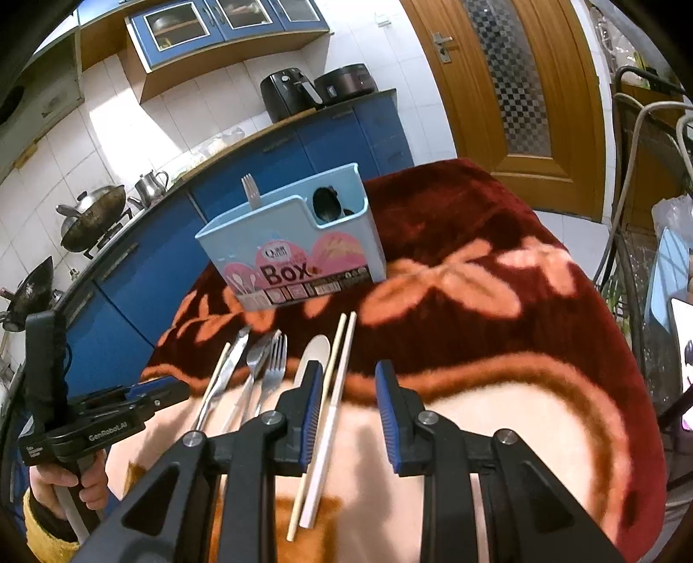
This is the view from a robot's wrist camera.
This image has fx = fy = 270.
Q: How much farther away does pixel (x=148, y=280) sit than pixel (x=468, y=310) in mm?
A: 407 millimeters
Q: closer to camera: pixel (x=397, y=220) or pixel (x=342, y=228)?
A: Pixel (x=342, y=228)
Q: Tell me the distance from the viewpoint to pixel (x=286, y=367). Give it in mm.
A: 225 millimeters
Q: Need depth of pixel (x=418, y=189) from the camera. Give it in mm.
A: 388 millimeters
Q: Pixel (x=418, y=189) is how far from pixel (x=342, y=228) in mm?
A: 223 millimeters
Q: What is the depth value of pixel (x=331, y=188) in mm?
A: 266 millimeters
